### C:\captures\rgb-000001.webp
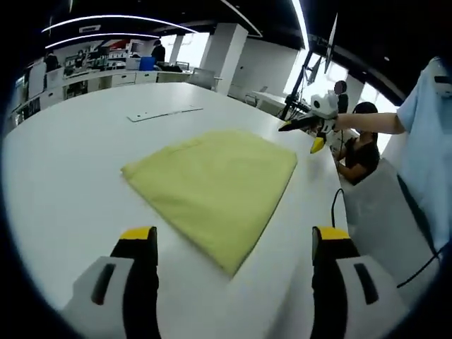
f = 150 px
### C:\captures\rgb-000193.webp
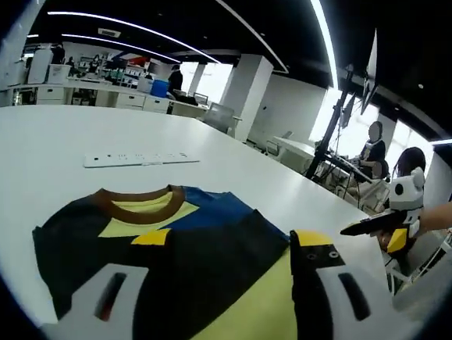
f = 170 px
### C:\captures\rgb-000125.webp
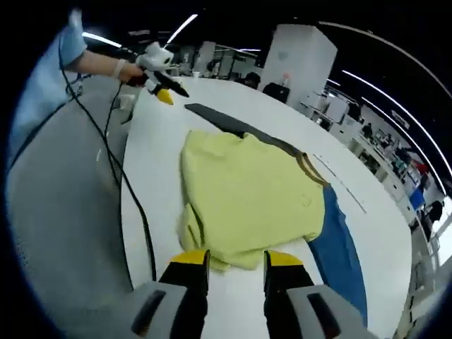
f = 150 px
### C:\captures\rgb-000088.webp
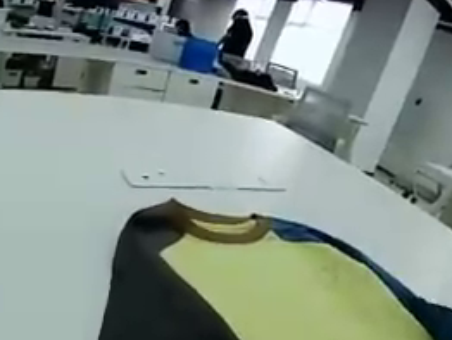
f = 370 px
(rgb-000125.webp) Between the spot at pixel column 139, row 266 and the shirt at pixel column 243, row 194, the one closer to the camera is the spot at pixel column 139, row 266.
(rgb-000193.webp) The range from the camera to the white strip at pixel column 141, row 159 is 32.5 cm.
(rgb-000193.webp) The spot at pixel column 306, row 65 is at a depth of 331.9 cm.
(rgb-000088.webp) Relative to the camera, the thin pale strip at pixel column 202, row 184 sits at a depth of 57.2 cm.
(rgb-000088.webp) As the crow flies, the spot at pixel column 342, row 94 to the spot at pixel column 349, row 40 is 77.6 cm.
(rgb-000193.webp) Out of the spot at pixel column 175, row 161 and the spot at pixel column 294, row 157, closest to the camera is the spot at pixel column 175, row 161.
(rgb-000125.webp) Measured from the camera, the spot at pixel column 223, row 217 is 18.4 cm away.
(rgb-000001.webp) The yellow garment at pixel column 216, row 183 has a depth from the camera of 23.0 cm.
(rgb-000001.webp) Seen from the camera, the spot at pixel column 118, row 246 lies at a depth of 6.2 cm.
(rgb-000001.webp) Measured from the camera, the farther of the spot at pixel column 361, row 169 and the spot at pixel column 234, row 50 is the spot at pixel column 234, row 50.
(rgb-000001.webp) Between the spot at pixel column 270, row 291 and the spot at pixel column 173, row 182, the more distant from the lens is the spot at pixel column 173, row 182.
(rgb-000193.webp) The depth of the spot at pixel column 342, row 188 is 153.4 cm.
